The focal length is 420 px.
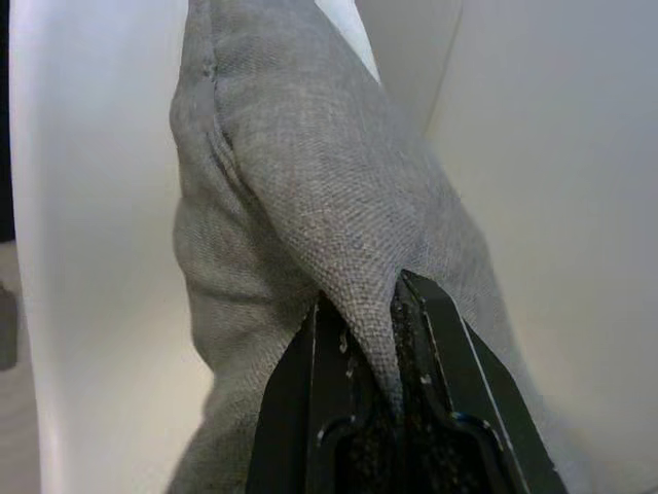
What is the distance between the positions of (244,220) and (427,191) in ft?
0.179

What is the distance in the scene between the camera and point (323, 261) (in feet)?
0.254

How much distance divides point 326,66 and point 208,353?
0.347ft

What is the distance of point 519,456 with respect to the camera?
5.6 centimetres

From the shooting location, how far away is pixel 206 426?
0.347ft

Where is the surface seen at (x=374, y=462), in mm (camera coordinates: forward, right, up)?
(60, 6, -32)

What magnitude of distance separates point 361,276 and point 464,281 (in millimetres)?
63

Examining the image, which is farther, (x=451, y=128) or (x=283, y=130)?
(x=451, y=128)

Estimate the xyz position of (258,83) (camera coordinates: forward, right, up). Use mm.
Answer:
(130, -23, 51)

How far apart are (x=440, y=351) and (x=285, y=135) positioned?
0.067 m

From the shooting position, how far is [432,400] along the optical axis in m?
0.062

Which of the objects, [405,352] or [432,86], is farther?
[432,86]

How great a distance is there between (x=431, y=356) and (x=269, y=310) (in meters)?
0.063

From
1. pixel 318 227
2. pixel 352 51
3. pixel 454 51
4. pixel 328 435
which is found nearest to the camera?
pixel 328 435

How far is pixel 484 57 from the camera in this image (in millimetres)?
328

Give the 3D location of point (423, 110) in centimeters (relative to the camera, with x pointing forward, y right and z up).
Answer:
(39.5, 8.6, 12.8)

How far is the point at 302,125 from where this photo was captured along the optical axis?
0.108 m

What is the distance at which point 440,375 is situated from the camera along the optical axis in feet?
0.212

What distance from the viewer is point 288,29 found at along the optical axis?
0.494 ft

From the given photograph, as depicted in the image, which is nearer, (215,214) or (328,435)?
(328,435)

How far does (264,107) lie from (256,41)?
0.135 ft

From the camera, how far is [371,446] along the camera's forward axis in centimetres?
6.1

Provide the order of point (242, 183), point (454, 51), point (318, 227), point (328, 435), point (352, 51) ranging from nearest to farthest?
point (328, 435) → point (318, 227) → point (242, 183) → point (352, 51) → point (454, 51)
